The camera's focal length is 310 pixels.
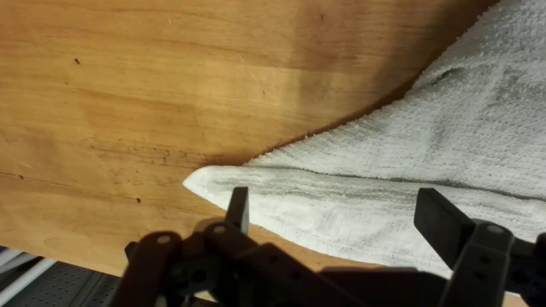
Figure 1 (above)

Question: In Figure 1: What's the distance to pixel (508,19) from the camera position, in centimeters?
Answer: Looks like 14.9 cm.

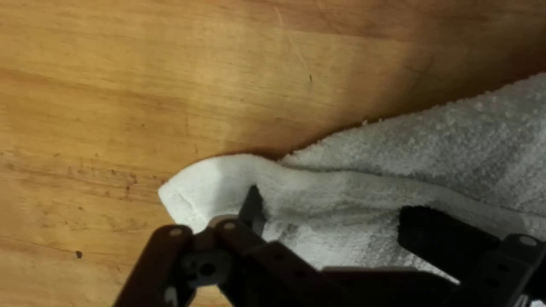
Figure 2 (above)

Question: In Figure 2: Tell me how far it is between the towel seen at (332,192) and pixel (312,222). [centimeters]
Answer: Roughly 1.9 cm.

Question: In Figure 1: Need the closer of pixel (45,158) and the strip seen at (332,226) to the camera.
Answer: Looks like the strip seen at (332,226).

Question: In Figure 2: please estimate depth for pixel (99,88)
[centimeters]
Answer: 15.5 cm or so.

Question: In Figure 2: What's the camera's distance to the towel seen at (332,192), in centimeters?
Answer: Around 13.7 cm.

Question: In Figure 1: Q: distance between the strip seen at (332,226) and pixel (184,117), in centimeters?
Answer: Approximately 15.3 cm.

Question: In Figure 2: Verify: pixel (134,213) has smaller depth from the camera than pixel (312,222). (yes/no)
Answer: No

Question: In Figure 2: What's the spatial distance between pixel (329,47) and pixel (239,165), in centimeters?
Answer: It comes to 6.6 cm.

